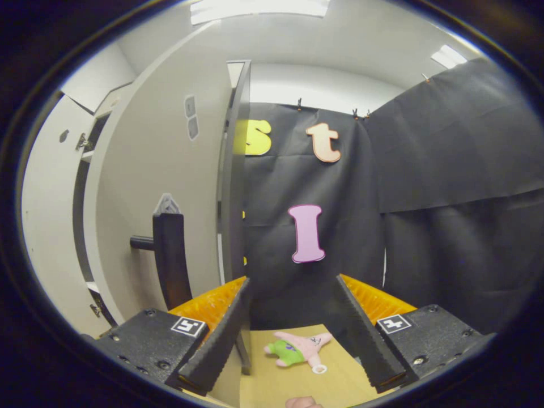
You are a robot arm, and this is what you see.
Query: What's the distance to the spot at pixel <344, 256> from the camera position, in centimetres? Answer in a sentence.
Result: The camera is separated from the spot at pixel <344, 256> by 82.8 centimetres.
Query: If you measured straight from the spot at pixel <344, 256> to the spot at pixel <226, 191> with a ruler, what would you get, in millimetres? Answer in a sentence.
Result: The 3D distance between the spot at pixel <344, 256> and the spot at pixel <226, 191> comes to 756 millimetres.
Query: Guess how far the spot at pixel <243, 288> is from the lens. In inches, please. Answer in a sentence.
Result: The distance from the camera to the spot at pixel <243, 288> is 5.1 inches.
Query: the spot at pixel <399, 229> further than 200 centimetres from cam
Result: no
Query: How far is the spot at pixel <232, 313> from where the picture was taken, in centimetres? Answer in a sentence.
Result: The spot at pixel <232, 313> has a depth from the camera of 9.2 centimetres.
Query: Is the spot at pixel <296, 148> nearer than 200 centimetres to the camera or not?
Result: yes
